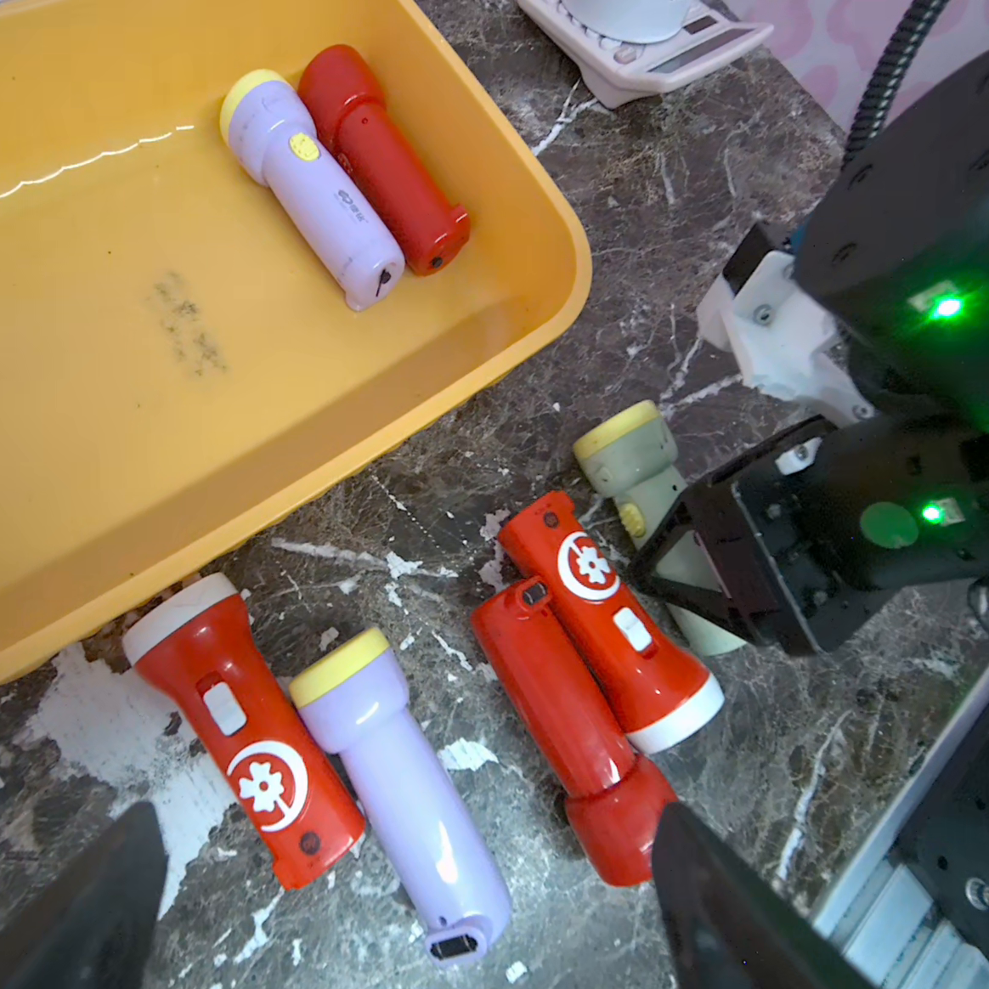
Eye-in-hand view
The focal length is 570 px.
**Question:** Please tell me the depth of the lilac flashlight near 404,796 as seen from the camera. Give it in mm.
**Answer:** 227

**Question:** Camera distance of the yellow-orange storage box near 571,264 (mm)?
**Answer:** 269

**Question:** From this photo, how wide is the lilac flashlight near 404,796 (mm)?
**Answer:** 36

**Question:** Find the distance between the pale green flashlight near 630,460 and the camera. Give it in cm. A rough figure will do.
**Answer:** 29

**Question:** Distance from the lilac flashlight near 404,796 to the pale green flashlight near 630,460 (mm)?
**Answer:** 182

